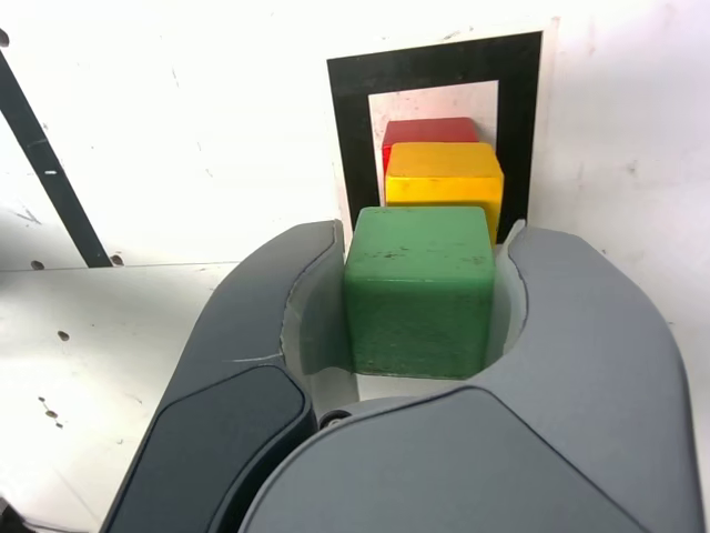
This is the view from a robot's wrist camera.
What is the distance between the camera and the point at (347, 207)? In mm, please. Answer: 247 mm
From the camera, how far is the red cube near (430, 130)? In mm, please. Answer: 204 mm
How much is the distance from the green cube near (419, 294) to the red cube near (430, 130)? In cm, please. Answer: 11.7 cm
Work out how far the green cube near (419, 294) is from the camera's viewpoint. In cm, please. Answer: 11.3 cm
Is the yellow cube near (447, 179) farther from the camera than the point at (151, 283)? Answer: No
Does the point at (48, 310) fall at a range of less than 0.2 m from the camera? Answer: No
